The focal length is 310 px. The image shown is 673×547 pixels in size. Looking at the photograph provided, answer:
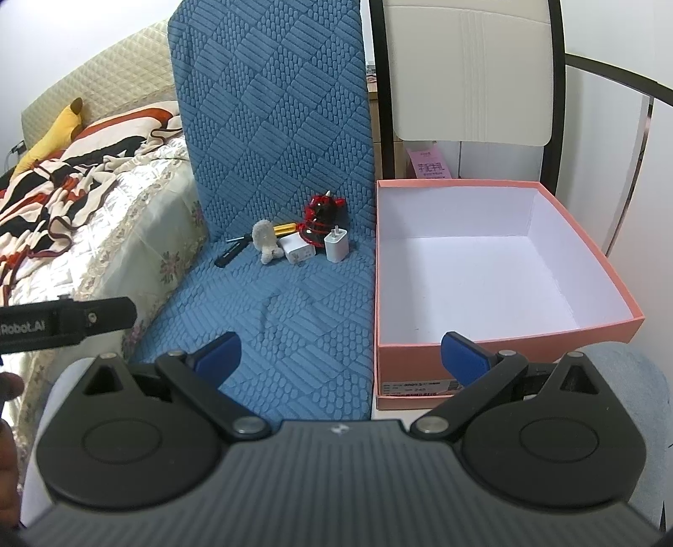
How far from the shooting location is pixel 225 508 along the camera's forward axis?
1.43 inches

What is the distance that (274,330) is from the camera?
41.2 cm

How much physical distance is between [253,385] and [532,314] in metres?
0.401

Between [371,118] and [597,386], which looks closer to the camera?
[597,386]

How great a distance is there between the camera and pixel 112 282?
1.154 feet

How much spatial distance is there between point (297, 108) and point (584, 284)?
1.661ft

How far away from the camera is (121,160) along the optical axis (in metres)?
0.589

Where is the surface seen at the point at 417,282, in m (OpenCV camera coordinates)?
(0.113, 0.018, 0.461)

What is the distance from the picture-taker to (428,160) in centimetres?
117.6

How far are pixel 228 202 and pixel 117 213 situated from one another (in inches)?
8.36

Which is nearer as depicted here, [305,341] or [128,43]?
[305,341]

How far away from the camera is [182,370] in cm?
7.6

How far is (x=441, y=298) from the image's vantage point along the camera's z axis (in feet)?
1.439

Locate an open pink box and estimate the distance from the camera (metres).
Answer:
(505, 269), 0.460 metres

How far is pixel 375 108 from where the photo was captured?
0.445 meters

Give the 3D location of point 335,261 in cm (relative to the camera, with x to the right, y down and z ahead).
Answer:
(-1.2, -1.4, 51.0)

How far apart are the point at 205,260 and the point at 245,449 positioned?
555 mm

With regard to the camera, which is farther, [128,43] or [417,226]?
[128,43]
